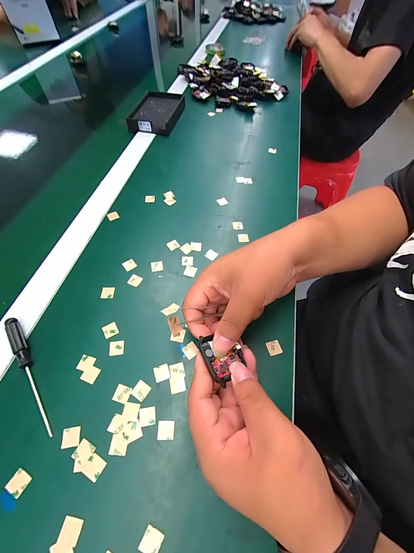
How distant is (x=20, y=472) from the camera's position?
198 mm

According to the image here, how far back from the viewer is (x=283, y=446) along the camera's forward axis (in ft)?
0.483

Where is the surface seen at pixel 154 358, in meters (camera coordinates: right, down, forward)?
(-0.058, 0.089, 0.251)

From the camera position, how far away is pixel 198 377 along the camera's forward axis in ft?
0.633

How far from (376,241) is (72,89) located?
3.799 ft

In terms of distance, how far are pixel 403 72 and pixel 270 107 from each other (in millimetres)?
443

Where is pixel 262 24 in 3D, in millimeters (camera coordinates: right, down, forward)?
(223, -1023, 930)

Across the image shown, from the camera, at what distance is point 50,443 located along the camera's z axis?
0.208 metres

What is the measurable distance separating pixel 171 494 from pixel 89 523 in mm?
68

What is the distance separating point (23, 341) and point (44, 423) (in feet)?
0.283

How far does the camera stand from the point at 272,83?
0.563 metres

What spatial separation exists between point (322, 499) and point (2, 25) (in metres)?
1.474

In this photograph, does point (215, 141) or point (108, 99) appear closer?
point (215, 141)

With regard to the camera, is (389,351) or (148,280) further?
(148,280)

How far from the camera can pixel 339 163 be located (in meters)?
0.979

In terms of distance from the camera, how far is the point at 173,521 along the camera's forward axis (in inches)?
7.28

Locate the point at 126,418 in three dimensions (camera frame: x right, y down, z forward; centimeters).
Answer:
(-7.8, 13.7, 22.1)

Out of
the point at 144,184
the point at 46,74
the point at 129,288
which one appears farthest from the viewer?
the point at 46,74

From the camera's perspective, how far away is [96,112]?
1329 millimetres

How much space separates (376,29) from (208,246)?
78.9cm

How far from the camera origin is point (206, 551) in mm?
177

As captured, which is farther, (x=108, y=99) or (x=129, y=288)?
(x=108, y=99)

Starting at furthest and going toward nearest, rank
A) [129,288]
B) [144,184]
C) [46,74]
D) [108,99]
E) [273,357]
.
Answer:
[108,99] → [46,74] → [144,184] → [129,288] → [273,357]
